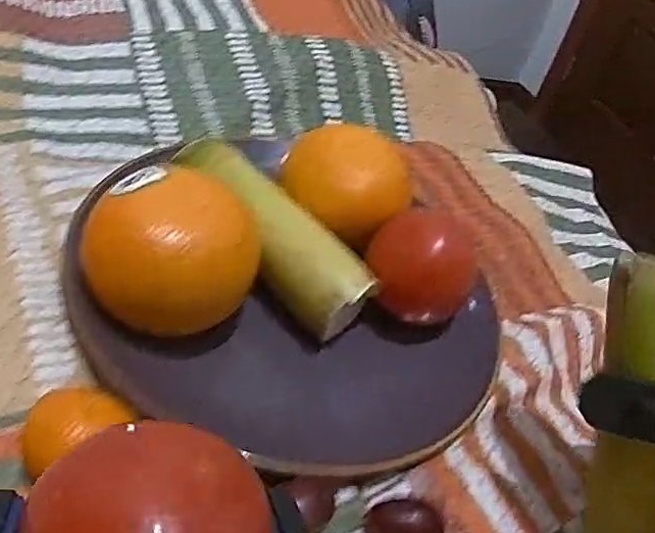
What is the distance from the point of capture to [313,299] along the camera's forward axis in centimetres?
24.5

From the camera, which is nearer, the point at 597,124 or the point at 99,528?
the point at 99,528

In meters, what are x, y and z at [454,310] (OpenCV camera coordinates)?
(0.056, 0.018, 0.271)

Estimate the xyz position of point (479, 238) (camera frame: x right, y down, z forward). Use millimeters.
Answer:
(87, -17, 352)

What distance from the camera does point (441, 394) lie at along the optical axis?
0.820 ft

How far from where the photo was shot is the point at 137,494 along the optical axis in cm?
8.8

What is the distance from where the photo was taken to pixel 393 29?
0.641 metres

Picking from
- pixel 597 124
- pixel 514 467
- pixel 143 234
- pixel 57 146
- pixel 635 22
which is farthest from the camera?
pixel 597 124

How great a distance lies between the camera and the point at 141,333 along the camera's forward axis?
231 mm

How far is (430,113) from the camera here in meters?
0.525

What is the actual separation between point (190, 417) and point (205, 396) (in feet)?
0.055

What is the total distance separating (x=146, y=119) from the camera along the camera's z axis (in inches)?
14.93

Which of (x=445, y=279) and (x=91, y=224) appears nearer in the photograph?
(x=91, y=224)

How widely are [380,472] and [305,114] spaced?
300mm

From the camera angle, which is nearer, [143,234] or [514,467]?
[143,234]

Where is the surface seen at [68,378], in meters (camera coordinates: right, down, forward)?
(-0.092, 0.040, 0.208)

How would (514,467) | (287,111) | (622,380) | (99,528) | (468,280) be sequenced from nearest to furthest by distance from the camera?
(99,528), (622,380), (514,467), (468,280), (287,111)

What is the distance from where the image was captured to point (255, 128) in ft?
1.364

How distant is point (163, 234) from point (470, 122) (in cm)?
41.5

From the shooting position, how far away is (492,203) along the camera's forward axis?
390 mm

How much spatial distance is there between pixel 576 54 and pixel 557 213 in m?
1.926

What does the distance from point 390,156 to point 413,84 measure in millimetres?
253

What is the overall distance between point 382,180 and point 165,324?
4.87 inches
